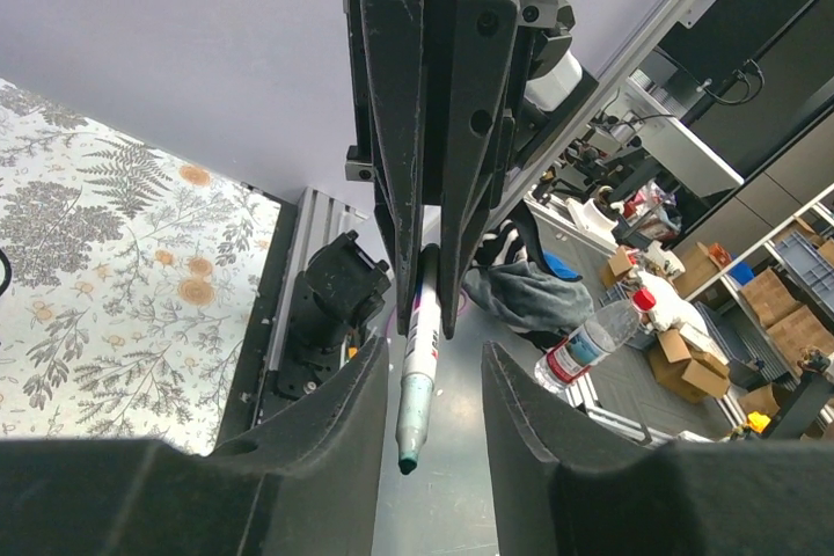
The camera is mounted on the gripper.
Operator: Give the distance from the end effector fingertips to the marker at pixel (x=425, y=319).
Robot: 1.7 centimeters.
